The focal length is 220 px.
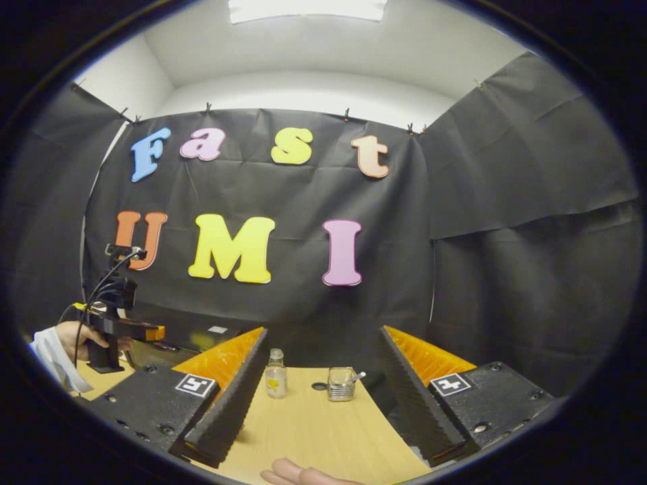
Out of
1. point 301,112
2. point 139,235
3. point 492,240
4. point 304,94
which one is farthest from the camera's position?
point 304,94

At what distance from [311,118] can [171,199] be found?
0.825 m

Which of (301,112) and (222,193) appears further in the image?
(301,112)

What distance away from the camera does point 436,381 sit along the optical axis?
0.064 meters

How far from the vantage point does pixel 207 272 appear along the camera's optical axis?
77.7 cm

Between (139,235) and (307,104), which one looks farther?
(307,104)

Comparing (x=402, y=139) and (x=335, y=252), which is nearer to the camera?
(x=335, y=252)

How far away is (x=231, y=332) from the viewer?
575 mm

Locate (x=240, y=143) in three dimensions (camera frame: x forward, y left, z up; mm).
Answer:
(884, 392, 541)

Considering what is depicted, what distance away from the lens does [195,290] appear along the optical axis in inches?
29.55

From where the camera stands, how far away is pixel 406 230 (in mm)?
925

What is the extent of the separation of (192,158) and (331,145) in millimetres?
686

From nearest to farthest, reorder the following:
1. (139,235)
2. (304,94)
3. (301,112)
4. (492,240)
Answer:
(492,240)
(139,235)
(301,112)
(304,94)

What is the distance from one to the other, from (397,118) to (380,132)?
270 mm

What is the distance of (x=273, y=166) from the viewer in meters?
0.890

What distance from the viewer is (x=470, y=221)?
0.667 metres

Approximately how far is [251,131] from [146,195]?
0.626 meters

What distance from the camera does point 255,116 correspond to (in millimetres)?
914

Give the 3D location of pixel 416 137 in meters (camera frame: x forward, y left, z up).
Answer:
(1.034, -0.540, 0.696)

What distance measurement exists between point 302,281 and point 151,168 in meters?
0.972

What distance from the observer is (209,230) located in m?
0.810

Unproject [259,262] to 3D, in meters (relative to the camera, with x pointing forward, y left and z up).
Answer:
(0.826, 0.252, -0.089)

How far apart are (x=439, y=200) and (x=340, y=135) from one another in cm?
60.7
